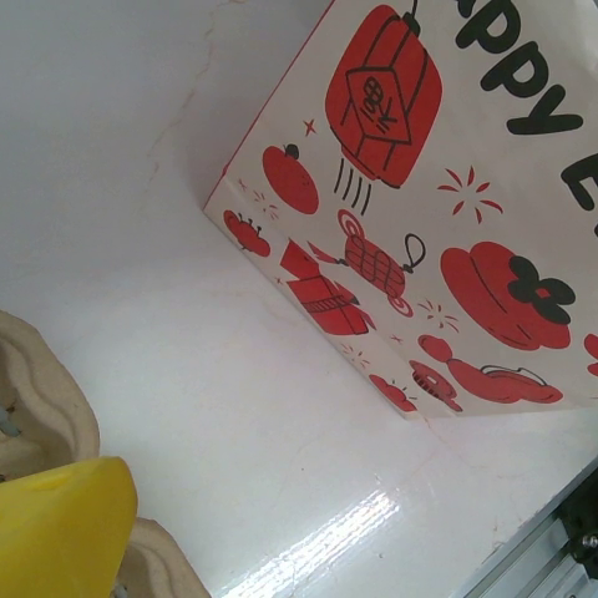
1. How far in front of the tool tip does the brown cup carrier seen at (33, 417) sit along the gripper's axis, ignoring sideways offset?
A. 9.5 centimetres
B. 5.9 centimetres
A. 9.5 centimetres
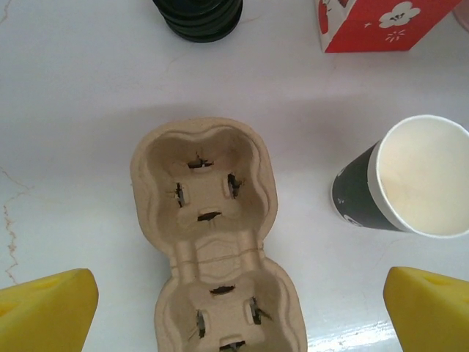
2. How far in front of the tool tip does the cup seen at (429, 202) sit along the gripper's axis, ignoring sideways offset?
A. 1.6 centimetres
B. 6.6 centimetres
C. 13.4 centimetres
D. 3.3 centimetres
C. 13.4 centimetres
